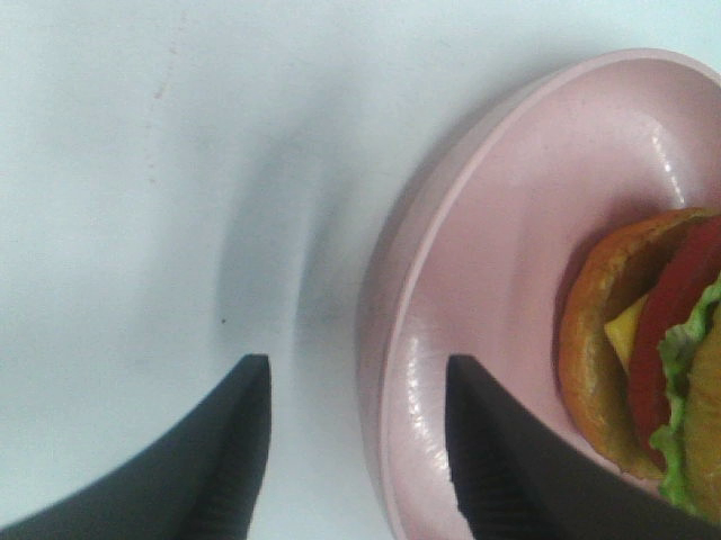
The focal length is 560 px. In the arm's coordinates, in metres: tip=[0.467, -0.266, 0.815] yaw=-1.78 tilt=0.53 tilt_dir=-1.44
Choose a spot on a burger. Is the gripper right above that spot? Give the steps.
Burger: at (639, 334)
Spot straight below the gripper: (271, 325)
Error right in the picture ≈ 0.107 m
Error up in the picture ≈ -0.007 m
Picture right, in the arm's axes = (cos(yaw), sin(yaw)) = (cos(-1.78), sin(-1.78)) = (-0.208, -0.978)
Picture up, in the arm's axes = (-sin(yaw), cos(yaw)) = (0.978, -0.208)
Move = error right * picture right + error up * picture up = 0.107 * (-0.208, -0.978) + (-0.007) * (0.978, -0.208) = (-0.029, -0.103) m
Target = tip + move = (0.467, -0.266) + (-0.029, -0.103) = (0.438, -0.369) m
Distance to move = sqrt((-0.029)^2 + (-0.103)^2) = 0.107 m
Lined up (within 0.02 m)? 0.107 >= 0.02, so no
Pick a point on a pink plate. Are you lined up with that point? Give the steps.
Pink plate: at (610, 143)
Spot straight below the gripper: (271, 325)
Error right in the picture ≈ 0.134 m
Error up in the picture ≈ 0.052 m
Picture right, in the arm's axes = (cos(yaw), sin(yaw)) = (cos(-1.78), sin(-1.78)) = (-0.208, -0.978)
Picture up, in the arm's axes = (-sin(yaw), cos(yaw)) = (0.978, -0.208)
Move = error right * picture right + error up * picture up = 0.134 * (-0.208, -0.978) + 0.052 * (0.978, -0.208) = (0.023, -0.142) m
Target = tip + move = (0.467, -0.266) + (0.023, -0.142) = (0.490, -0.408) m
Distance to move = sqrt(0.023^2 + (-0.142)^2) = 0.144 m
Lined up (within 0.02 m)? 0.144 >= 0.02, so no
